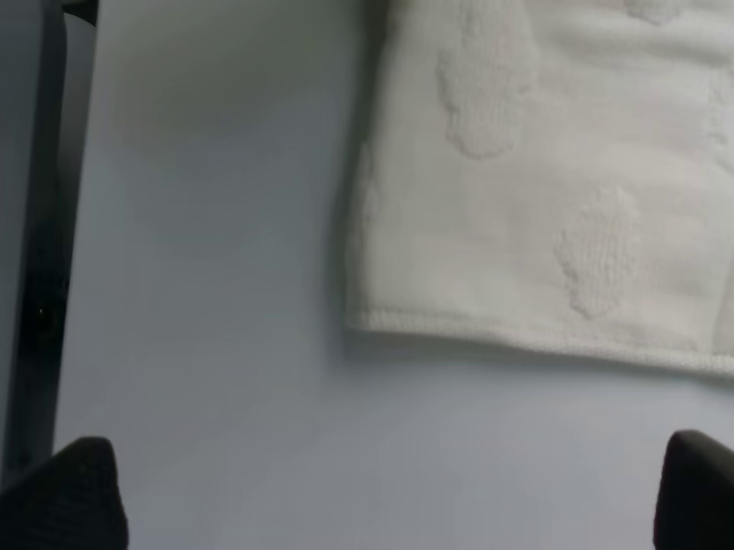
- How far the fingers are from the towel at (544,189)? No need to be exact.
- about 12 centimetres
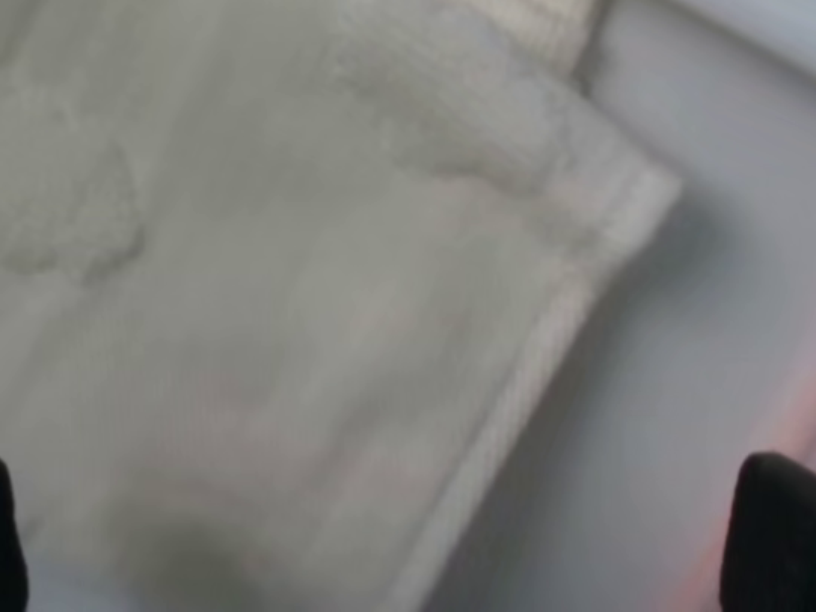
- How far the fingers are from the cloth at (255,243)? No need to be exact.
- about 5 centimetres
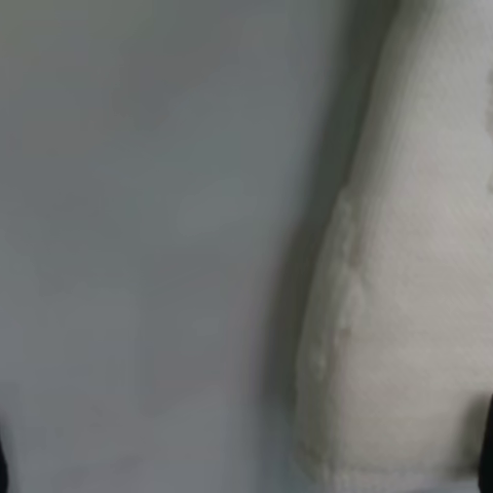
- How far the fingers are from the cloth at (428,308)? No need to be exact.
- about 4 centimetres
